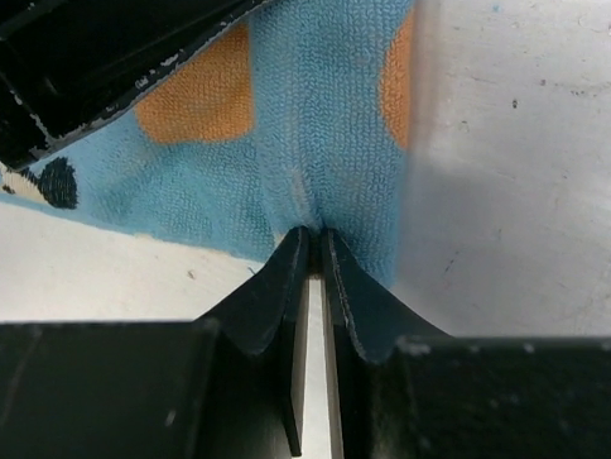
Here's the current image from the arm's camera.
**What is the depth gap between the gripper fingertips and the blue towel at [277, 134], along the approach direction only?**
Something like 0.8 inches.

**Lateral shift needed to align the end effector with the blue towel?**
That's 0.4 inches left.

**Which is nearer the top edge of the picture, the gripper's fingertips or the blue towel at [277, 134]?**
The blue towel at [277, 134] is closer to the top edge than the gripper's fingertips.

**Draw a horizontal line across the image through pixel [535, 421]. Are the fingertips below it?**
No.

